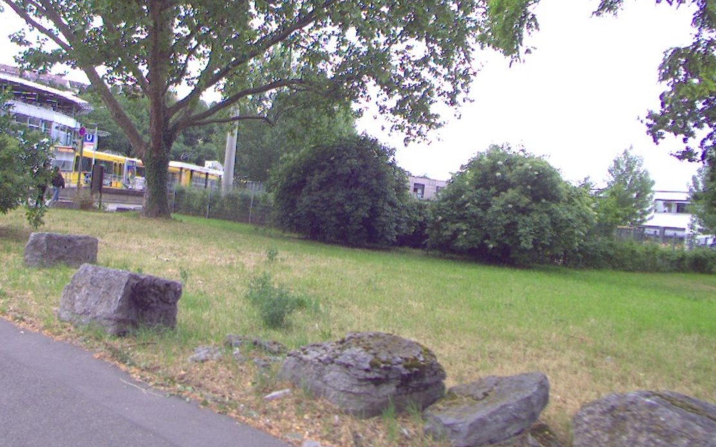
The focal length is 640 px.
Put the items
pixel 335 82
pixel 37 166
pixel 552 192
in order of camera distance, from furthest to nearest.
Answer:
pixel 552 192 > pixel 335 82 > pixel 37 166

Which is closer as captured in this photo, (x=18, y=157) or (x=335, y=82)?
(x=18, y=157)

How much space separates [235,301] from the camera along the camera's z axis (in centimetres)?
786

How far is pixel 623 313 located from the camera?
37.1ft

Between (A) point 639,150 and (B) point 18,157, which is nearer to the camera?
(B) point 18,157

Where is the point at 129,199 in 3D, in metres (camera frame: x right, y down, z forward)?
(-16.97, -1.76, 45.49)

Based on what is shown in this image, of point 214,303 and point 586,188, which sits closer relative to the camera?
point 214,303

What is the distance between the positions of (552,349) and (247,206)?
2469 cm

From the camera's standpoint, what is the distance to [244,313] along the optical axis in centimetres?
727

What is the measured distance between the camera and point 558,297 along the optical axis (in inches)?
518

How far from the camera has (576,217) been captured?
69.9 feet

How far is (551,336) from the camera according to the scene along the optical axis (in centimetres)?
824

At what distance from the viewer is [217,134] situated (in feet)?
144

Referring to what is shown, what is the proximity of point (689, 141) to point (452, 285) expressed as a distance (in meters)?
15.9

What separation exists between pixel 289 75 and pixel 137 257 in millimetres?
11201

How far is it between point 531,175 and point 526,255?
256cm

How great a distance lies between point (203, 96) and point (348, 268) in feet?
29.4

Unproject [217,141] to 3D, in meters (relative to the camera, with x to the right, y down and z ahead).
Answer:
(-9.41, -5.22, 41.46)

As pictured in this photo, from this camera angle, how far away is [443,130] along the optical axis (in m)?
23.0

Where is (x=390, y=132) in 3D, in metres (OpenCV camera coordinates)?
(1.28, -3.61, 26.33)

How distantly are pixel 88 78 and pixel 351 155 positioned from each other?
31.4 ft

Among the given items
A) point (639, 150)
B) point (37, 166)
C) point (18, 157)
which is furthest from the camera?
point (639, 150)

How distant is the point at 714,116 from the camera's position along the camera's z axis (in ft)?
77.1
